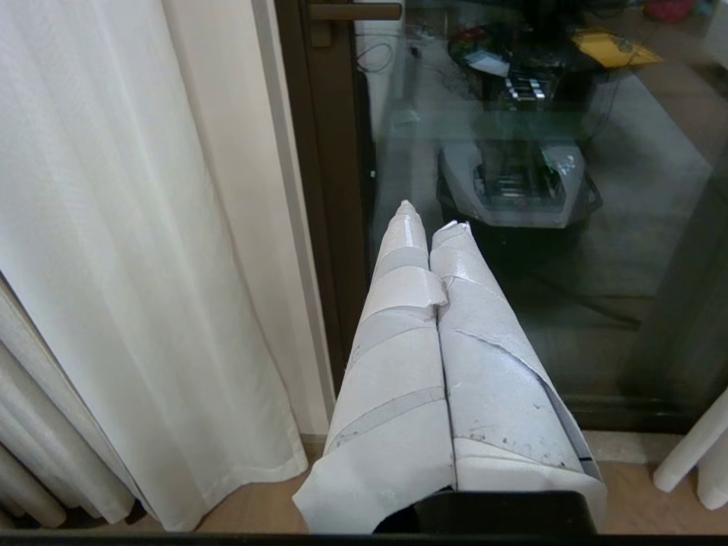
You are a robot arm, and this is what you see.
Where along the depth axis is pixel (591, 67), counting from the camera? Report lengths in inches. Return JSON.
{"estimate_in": 28.1}
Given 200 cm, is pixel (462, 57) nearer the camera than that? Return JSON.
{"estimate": true}
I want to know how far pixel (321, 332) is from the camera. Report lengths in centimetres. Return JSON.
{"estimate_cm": 105.8}
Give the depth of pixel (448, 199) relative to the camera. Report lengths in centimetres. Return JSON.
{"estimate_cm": 89.1}
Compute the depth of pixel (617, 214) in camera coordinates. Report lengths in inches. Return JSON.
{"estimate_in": 34.4}
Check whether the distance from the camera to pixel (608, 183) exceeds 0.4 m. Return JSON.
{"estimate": true}
